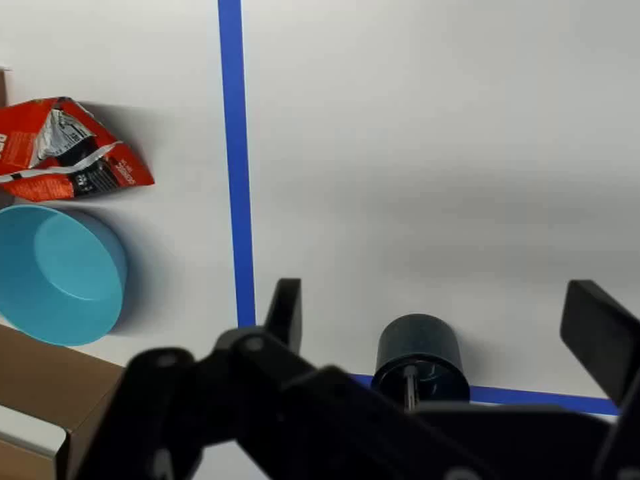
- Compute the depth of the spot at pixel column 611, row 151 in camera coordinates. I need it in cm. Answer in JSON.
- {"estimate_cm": 46.1}
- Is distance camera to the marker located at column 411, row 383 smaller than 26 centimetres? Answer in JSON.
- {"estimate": false}
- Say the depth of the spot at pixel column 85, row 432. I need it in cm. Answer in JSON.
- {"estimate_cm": 60.8}
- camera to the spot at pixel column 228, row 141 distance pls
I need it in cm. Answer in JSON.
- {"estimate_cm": 52.5}
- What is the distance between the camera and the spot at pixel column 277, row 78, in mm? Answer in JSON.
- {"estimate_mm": 492}
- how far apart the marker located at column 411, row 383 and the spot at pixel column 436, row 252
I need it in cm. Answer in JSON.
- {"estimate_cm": 14.8}
